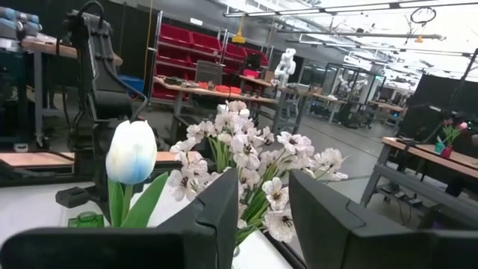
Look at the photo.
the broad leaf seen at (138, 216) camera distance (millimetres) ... 161
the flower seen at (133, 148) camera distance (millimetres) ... 166
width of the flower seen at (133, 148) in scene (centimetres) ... 3
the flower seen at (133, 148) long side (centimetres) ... 5
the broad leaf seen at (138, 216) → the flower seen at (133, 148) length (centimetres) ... 5
